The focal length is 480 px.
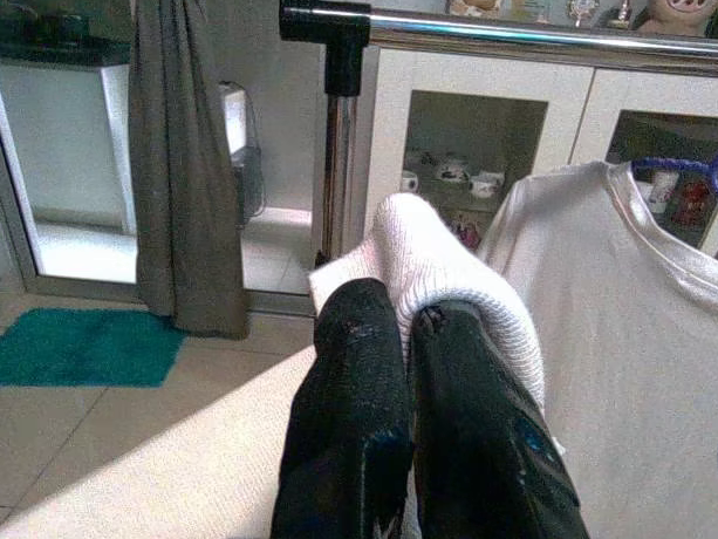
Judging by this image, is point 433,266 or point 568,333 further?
point 568,333

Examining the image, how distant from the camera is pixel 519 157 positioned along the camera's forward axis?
0.929 metres

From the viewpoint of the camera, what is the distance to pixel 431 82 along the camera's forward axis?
0.809 meters

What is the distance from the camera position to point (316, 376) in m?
0.072

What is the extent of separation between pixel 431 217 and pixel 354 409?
6.1cm

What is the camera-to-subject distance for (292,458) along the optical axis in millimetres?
64

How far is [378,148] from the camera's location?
85.5cm

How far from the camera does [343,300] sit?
8.5 centimetres

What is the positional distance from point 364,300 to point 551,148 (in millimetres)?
876

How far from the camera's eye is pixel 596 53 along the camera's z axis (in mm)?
300

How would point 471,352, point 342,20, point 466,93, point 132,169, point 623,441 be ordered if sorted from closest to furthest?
point 471,352, point 342,20, point 623,441, point 466,93, point 132,169

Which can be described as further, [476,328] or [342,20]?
[342,20]

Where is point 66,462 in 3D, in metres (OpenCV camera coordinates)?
(-0.602, 0.396, 0.961)

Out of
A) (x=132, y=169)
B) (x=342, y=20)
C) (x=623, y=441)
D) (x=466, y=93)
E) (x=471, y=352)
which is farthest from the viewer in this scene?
(x=132, y=169)

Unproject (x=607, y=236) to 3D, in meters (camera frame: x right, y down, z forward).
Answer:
(0.216, -0.029, 0.410)

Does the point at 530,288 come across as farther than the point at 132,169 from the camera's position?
No

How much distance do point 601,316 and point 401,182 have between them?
52.8 cm

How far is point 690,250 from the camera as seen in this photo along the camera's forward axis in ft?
1.198

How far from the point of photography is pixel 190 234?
111.7 centimetres

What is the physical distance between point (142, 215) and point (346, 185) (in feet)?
3.050

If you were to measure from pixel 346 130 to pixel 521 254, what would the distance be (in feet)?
0.765

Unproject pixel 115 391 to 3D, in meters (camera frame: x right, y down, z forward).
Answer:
(-0.588, 0.295, 1.130)

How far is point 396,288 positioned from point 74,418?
120.4 centimetres
